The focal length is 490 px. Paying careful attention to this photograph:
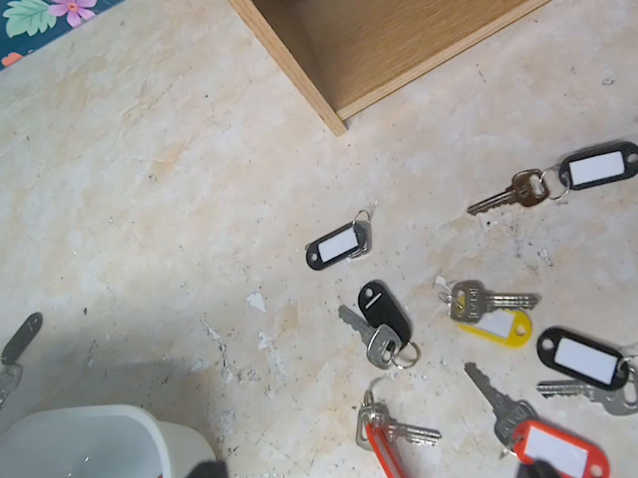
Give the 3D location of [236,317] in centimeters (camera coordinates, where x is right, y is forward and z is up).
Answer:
(-6.0, 38.3, -5.5)

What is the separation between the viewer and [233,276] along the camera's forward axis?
1.303ft

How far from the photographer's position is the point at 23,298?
1.646ft

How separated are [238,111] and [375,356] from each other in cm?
24.8

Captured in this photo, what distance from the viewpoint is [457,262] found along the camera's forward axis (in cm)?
32.0

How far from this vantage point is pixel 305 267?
0.369 metres

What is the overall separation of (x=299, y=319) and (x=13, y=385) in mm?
290

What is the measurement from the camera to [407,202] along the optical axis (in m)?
0.348

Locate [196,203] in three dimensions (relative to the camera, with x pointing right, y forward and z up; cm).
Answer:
(-10.5, 44.0, 3.1)

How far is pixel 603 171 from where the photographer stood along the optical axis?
0.954 feet

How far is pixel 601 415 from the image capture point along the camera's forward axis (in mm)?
259

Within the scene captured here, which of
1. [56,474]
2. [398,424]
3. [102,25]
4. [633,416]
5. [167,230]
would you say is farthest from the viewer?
[102,25]

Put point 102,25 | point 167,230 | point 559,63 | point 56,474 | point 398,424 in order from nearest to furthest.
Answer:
point 398,424, point 559,63, point 56,474, point 167,230, point 102,25

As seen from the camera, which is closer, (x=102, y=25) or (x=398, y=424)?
(x=398, y=424)

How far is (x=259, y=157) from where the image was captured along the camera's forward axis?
1.389ft

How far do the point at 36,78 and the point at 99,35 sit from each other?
102 mm

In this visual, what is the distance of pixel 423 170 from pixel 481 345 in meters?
0.122

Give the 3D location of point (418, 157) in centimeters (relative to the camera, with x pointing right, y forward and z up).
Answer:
(7.5, 35.6, 5.6)

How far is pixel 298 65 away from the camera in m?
0.330

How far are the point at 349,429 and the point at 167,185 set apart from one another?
268 millimetres

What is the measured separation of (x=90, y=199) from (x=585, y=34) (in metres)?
0.460

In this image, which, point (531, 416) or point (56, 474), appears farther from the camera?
point (56, 474)

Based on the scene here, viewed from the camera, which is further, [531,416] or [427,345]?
[427,345]
